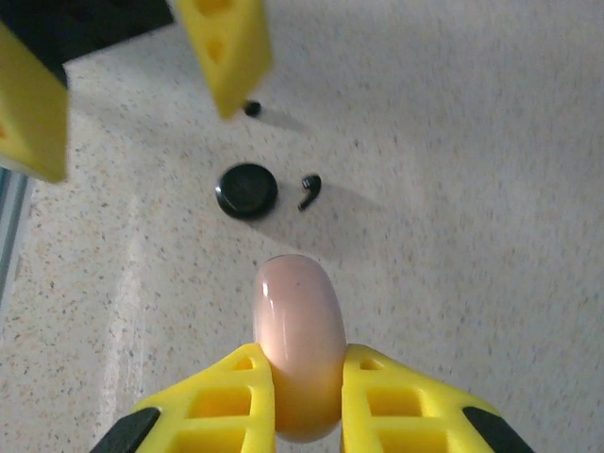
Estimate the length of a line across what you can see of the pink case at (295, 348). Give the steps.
Real span ≈ 1.9 cm
Edges: (264, 354), (345, 339)
Span in the image = √((345 − 264)² + (354 − 339)²) = 82 px
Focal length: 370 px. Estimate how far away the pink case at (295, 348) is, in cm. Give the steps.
Distance = focal length × real span / span in the image = 370 × 1.9 / 82 = 8.6 cm
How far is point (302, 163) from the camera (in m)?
0.319
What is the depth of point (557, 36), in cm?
36.6
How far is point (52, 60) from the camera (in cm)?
13.7
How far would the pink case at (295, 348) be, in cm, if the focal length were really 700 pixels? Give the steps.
Distance = focal length × real span / span in the image = 700 × 1.9 / 82 = 16.2 cm
